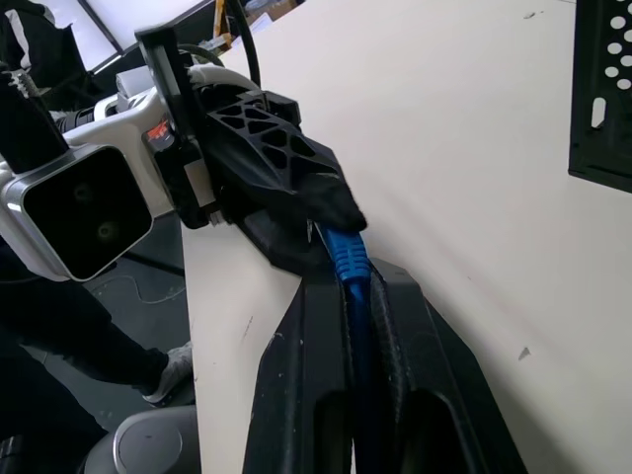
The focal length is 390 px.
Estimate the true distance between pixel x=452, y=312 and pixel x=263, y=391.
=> 148 millimetres
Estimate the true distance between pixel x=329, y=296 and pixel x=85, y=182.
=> 114 millimetres
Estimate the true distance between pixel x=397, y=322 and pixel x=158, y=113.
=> 150 millimetres
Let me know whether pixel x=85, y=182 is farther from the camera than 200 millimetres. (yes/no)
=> No
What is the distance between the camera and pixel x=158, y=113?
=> 171 millimetres
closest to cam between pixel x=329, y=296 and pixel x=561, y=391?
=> Pixel x=329, y=296
